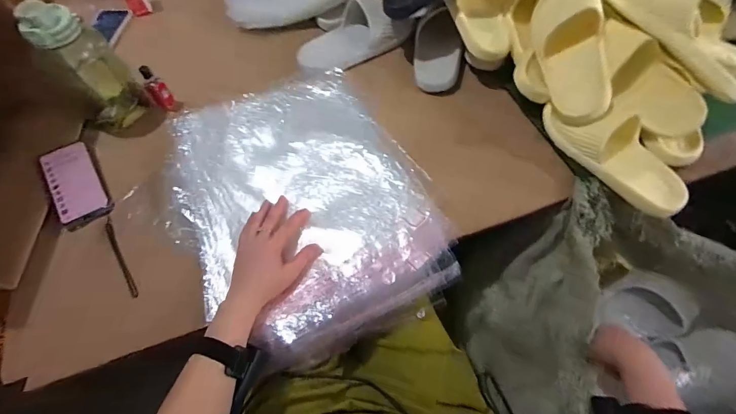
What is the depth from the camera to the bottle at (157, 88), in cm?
69.8
